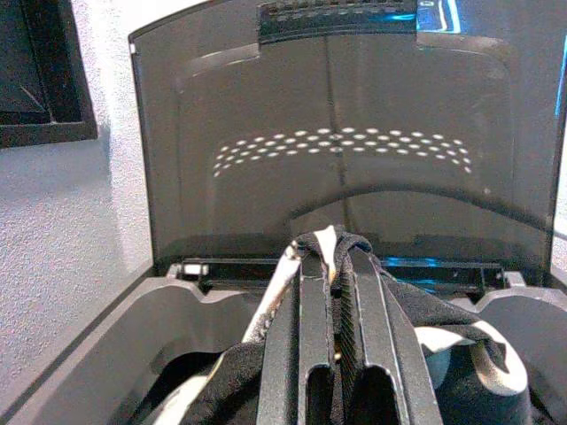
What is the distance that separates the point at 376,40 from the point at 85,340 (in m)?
0.36

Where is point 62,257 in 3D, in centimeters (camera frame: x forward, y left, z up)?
(46.7, 29.4, -6.0)

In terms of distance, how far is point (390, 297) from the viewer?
0.266 feet

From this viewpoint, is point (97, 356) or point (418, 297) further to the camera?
point (97, 356)

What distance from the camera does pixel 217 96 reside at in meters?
0.36

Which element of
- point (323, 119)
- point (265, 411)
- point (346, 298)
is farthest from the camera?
point (323, 119)

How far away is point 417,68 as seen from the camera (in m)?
0.32

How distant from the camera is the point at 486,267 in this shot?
0.34m

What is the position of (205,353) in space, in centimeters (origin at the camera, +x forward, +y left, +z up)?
(38.8, 8.8, -15.5)

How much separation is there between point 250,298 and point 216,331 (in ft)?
0.17

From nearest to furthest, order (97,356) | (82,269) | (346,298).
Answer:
(346,298) < (97,356) < (82,269)

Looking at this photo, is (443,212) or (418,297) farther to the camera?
(443,212)

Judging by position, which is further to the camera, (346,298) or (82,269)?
(82,269)

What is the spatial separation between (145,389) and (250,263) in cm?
15.4

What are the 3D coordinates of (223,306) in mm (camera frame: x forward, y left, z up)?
(371, 65, -99)

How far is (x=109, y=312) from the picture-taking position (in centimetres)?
32.8

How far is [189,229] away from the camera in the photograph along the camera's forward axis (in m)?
0.39

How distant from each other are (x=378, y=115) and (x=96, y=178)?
1.377 ft

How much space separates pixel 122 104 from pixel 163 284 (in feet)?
1.00

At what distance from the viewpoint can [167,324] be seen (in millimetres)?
360

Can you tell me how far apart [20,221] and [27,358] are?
160 millimetres

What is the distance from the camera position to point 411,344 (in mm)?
70

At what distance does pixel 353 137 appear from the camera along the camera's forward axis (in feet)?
1.14
